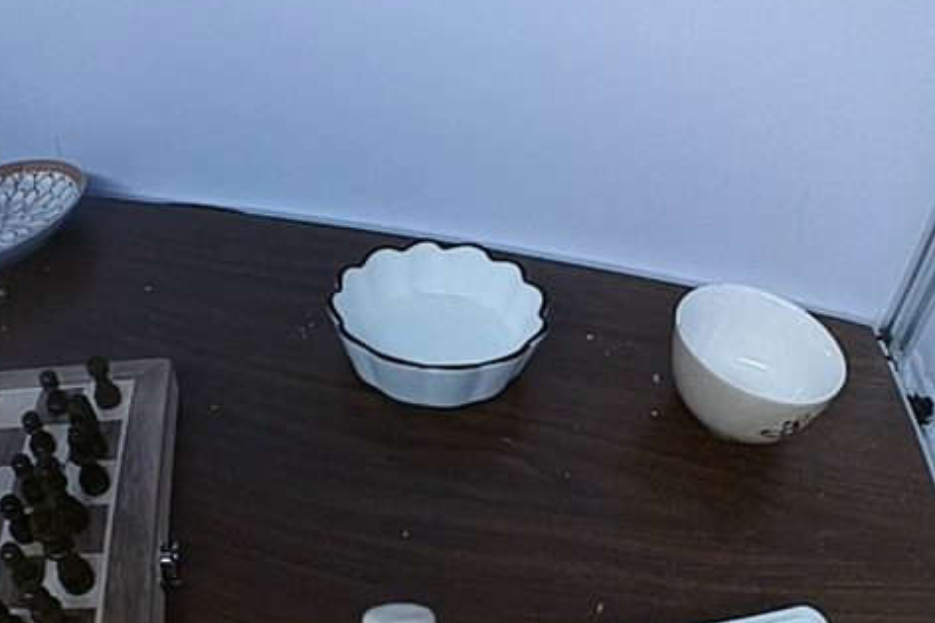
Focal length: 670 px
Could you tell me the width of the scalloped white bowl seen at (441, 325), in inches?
5.3 inches
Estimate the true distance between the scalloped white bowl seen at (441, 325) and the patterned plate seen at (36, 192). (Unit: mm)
453 millimeters
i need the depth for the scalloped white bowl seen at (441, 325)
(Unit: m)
0.463 meters
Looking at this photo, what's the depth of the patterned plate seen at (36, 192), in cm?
61.5 centimeters
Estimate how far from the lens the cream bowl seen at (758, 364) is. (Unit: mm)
413 millimeters
